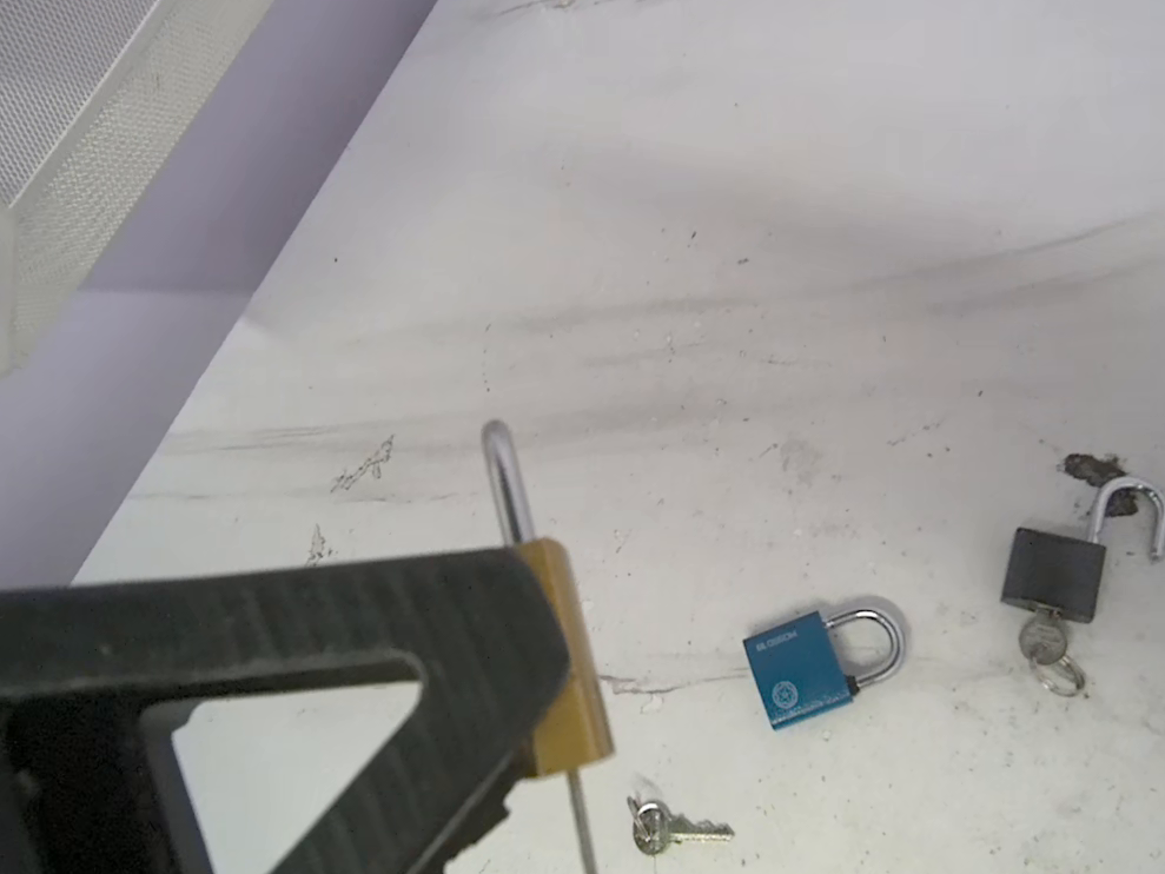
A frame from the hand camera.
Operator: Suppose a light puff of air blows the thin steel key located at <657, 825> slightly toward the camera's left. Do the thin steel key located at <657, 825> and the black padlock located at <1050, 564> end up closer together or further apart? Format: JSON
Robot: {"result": "further apart"}
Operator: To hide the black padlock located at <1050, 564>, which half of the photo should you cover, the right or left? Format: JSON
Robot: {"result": "right"}
